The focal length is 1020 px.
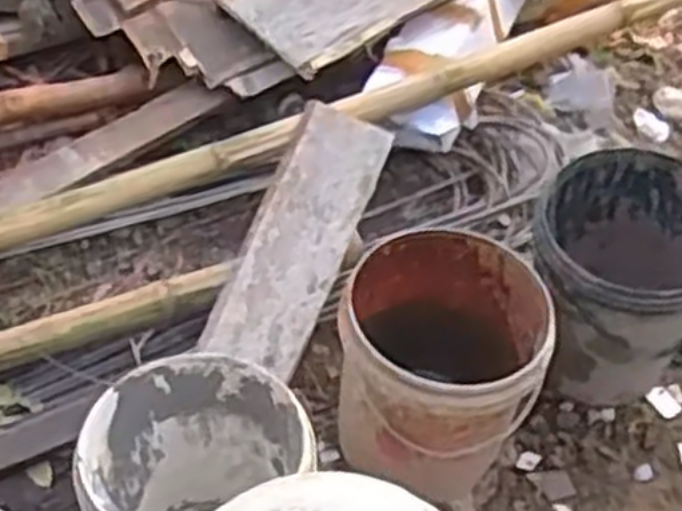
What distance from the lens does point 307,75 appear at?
1944 mm

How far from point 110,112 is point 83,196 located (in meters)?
0.337

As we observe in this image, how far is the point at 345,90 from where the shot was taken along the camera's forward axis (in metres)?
1.989

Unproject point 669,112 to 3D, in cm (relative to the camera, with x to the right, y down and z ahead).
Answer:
(72.1, -31.3, 229.1)

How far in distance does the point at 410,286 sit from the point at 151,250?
56.3 cm

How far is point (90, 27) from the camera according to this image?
2002 mm

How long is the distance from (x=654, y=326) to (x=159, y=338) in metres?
0.806

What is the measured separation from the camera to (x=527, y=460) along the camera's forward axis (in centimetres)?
169.8

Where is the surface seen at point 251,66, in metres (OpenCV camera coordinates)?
(-0.177, -0.374, 2.020)

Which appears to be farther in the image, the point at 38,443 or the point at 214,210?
the point at 214,210

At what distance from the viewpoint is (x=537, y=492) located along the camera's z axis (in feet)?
5.499

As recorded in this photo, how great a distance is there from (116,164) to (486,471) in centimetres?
89.2

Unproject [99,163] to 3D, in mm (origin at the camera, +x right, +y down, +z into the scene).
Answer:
(-462, -176, 1935)

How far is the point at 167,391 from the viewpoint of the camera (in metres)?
1.411

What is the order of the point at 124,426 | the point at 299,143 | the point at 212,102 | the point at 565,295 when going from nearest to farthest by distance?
1. the point at 124,426
2. the point at 565,295
3. the point at 299,143
4. the point at 212,102

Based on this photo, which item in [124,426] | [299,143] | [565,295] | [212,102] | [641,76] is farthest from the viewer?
[641,76]

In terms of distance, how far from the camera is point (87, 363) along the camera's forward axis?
1.663m

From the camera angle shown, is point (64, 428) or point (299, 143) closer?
point (64, 428)

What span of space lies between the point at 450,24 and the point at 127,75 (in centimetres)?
65.6

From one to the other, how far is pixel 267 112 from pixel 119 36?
350 millimetres

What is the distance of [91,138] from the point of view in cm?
198.2

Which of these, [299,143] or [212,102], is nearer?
[299,143]

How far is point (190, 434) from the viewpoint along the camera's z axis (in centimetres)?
148.4
